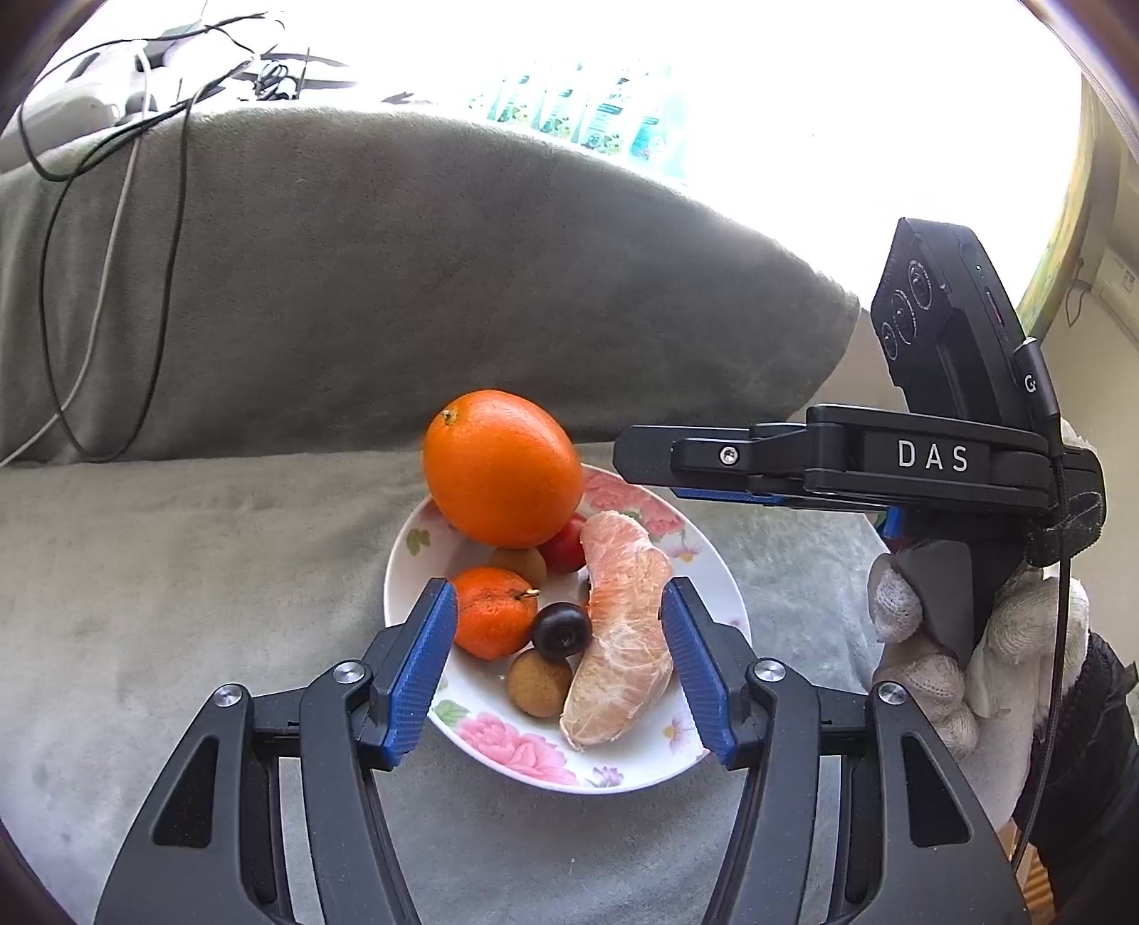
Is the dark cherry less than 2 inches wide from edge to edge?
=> yes
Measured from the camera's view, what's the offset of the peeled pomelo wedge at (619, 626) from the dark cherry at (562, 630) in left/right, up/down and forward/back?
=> right: 0.9 inches / up: 0.0 inches / forward: 0.1 inches
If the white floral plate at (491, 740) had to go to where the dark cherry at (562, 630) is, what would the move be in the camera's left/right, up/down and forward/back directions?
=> right: 1.0 inches / up: 1.4 inches / forward: 0.9 inches
